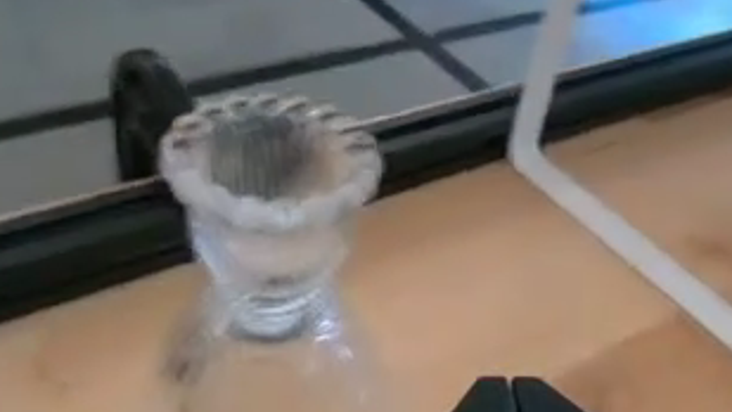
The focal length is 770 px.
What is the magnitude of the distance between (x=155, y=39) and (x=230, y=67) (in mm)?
225

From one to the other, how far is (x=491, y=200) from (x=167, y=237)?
119 mm

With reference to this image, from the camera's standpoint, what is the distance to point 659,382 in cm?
22.4

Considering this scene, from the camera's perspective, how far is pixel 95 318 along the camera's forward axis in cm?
22.7

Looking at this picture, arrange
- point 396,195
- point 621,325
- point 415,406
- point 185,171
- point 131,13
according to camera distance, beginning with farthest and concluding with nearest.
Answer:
1. point 131,13
2. point 396,195
3. point 621,325
4. point 415,406
5. point 185,171

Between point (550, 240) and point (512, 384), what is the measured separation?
178 mm

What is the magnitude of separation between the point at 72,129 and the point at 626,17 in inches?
67.52

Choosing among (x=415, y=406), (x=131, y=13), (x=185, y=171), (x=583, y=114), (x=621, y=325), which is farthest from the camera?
(x=131, y=13)

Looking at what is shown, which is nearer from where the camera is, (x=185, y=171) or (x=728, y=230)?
(x=185, y=171)

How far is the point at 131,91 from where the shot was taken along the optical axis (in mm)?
269

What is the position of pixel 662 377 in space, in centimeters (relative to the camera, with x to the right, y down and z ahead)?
(9.2, 5.3, 22.5)

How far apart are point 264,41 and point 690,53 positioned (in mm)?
1819

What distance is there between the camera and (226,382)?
8.34 inches

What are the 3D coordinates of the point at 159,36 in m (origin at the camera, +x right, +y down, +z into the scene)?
(-0.514, -0.423, 2.059)

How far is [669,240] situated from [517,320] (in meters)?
0.080

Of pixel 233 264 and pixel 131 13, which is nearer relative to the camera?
pixel 233 264

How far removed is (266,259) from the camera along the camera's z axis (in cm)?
14.6

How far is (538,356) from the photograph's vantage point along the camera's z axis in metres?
0.228

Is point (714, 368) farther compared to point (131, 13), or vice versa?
point (131, 13)

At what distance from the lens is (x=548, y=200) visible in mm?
292

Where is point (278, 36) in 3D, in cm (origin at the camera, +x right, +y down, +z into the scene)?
(-22.4, -44.3, 212.3)

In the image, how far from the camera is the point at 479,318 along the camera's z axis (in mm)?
239

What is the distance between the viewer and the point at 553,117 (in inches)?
12.61
